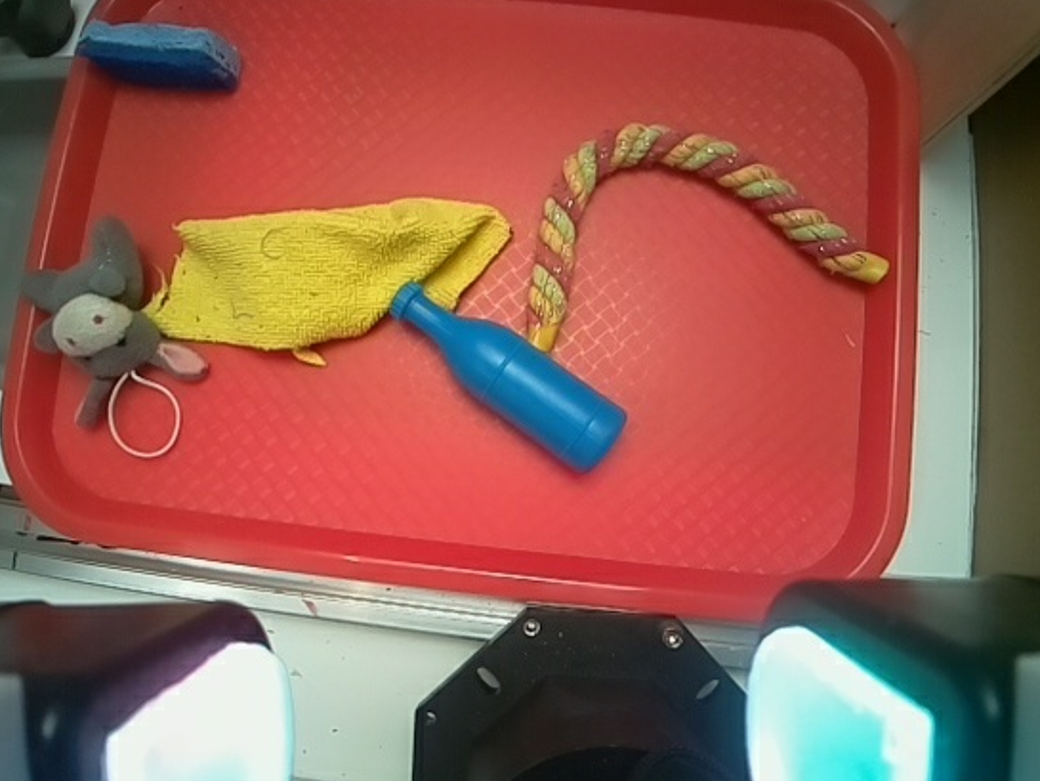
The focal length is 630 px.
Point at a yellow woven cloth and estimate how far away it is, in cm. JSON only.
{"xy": [331, 272], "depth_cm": 27.3}
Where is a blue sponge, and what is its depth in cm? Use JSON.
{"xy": [161, 52], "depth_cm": 29.5}
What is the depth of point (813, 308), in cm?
29.0
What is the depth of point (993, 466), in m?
0.28
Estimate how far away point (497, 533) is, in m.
0.28
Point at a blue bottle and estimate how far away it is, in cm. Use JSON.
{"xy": [510, 382], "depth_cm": 26.6}
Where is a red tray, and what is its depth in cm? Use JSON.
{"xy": [762, 445], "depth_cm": 28.5}
